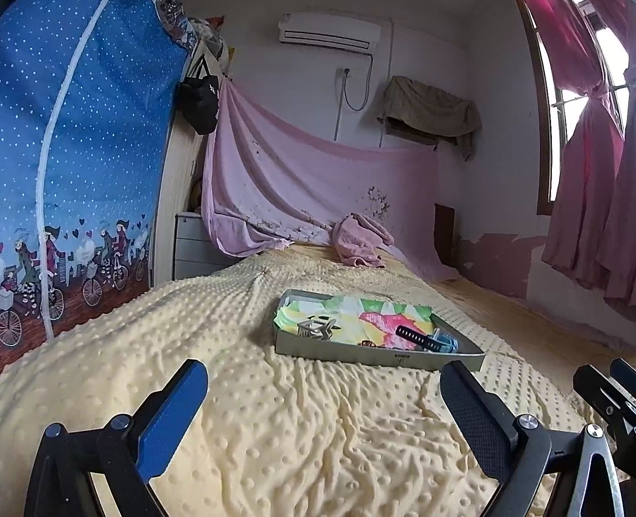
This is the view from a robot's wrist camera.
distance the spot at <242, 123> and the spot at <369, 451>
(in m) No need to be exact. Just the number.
2.0
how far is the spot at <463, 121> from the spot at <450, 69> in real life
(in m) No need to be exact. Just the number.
0.6
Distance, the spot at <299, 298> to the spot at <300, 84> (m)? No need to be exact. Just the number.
1.9
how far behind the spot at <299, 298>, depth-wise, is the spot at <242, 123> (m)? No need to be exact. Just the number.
1.1
